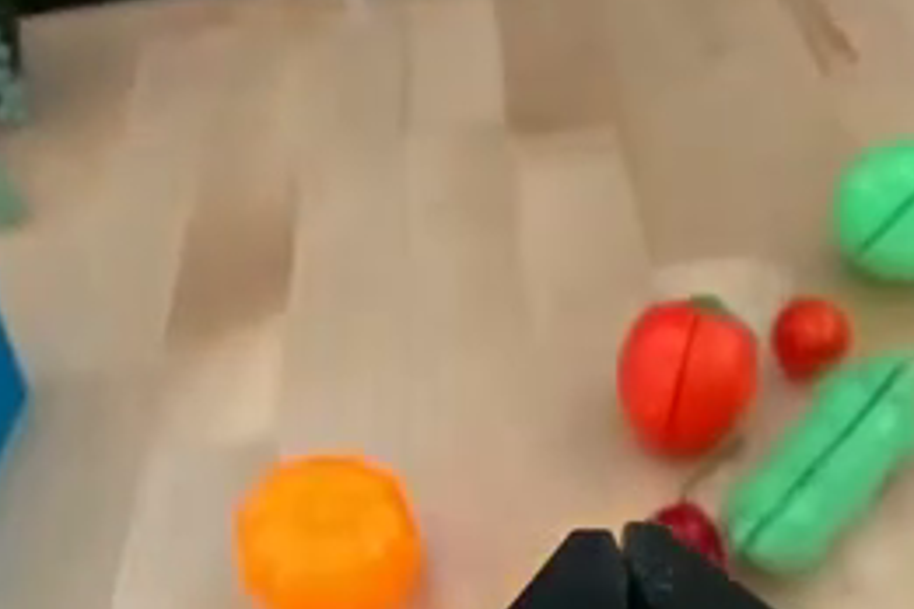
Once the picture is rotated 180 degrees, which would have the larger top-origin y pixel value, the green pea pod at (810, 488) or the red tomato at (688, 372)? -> the red tomato
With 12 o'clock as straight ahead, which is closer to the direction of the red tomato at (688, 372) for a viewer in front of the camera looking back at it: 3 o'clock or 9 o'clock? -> 9 o'clock
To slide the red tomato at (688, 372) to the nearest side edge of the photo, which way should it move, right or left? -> right
